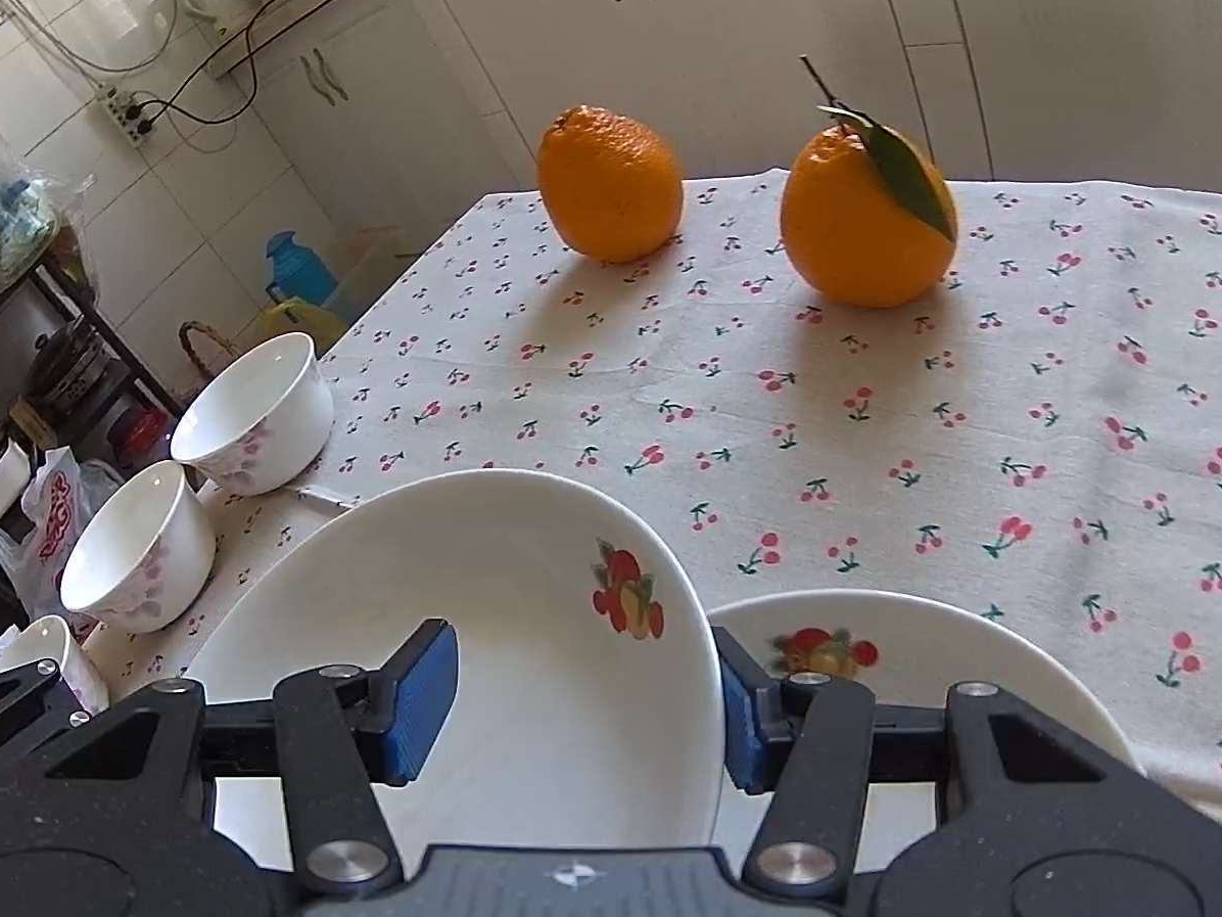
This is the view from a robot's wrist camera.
1. Do you know how wide the orange at column 608, row 181 is? (in centimeters) Number only.
8
2. Work out how far the orange at column 608, row 181 is from the camera's viewpoint. (in centimeters) Number only.
39
